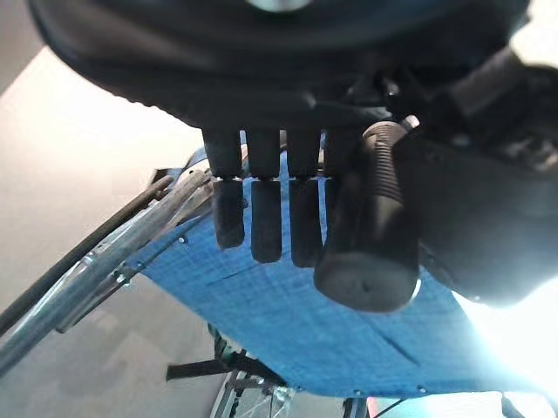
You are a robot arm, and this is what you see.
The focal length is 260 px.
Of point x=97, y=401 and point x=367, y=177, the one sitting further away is point x=97, y=401.
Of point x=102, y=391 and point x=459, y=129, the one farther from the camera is point x=102, y=391.
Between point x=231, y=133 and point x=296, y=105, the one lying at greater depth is point x=231, y=133.
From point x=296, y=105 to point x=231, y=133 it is 1.7 inches.
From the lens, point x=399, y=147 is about 2.6 inches away.
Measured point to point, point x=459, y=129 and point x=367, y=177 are 1.0 inches apart.
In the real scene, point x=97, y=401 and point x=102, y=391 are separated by 0.8 inches, point to point.
